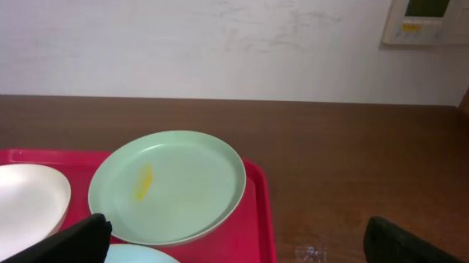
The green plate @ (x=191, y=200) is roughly 18cm across.
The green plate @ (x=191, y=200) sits 33cm from the camera.
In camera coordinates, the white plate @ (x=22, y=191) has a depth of 33cm.
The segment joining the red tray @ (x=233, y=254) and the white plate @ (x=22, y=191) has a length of 27cm.
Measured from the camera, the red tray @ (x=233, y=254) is 27cm away.
